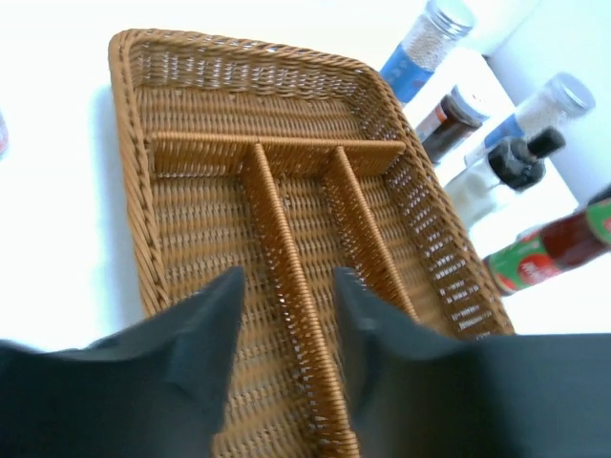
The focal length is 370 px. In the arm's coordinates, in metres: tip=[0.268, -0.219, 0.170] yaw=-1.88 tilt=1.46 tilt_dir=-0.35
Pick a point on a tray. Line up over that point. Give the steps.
Tray: at (251, 188)
Going straight down, the gripper lands at: (206, 362)
Offset right in the image ≈ 0.014 m
Offset up in the image ≈ 0.144 m
Image right, in the arm's axes = (cos(yaw), sin(yaw)) = (cos(-1.88), sin(-1.88)) = (-0.304, -0.953)
Image up, in the arm's axes = (-sin(yaw), cos(yaw)) = (0.953, -0.304)
Move = offset right × image right + offset up × image up = 0.014 × (-0.304, -0.953) + 0.144 × (0.953, -0.304) = (0.133, -0.057) m
Target = tip + move = (0.268, -0.219) + (0.133, -0.057) = (0.401, -0.276) m
Distance to move = √(0.133² + (-0.057)²) = 0.145 m
Lined up to begin with (within 0.02 m)? 0.145 ≥ 0.02, so no
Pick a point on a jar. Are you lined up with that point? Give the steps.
Jar: at (446, 21)
Going straight down, the gripper lands at: (206, 362)
Offset right in the image ≈ 0.173 m
Offset up in the image ≈ 0.330 m
Image right, in the arm's axes = (cos(yaw), sin(yaw)) = (cos(-1.88), sin(-1.88)) = (-0.304, -0.953)
Image up, in the arm's axes = (-sin(yaw), cos(yaw)) = (0.953, -0.304)
Move = offset right × image right + offset up × image up = 0.173 × (-0.304, -0.953) + 0.330 × (0.953, -0.304) = (0.262, -0.265) m
Target = tip + move = (0.268, -0.219) + (0.262, -0.265) = (0.530, -0.484) m
Distance to move = √(0.262² + (-0.265)²) = 0.373 m
Lined up (within 0.02 m)? 0.373 ≥ 0.02, so no
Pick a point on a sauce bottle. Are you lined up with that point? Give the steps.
Sauce bottle: at (571, 240)
Going straight down, the gripper lands at: (206, 362)
Offset right in the image ≈ 0.310 m
Offset up in the image ≈ 0.120 m
Image right, in the arm's axes = (cos(yaw), sin(yaw)) = (cos(-1.88), sin(-1.88)) = (-0.304, -0.953)
Image up, in the arm's axes = (-sin(yaw), cos(yaw)) = (0.953, -0.304)
Move = offset right × image right + offset up × image up = 0.310 × (-0.304, -0.953) + 0.120 × (0.953, -0.304) = (0.020, -0.332) m
Target = tip + move = (0.268, -0.219) + (0.020, -0.332) = (0.288, -0.551) m
Distance to move = √(0.020² + (-0.332)²) = 0.333 m
Lined up (within 0.02 m)? 0.333 ≥ 0.02, so no
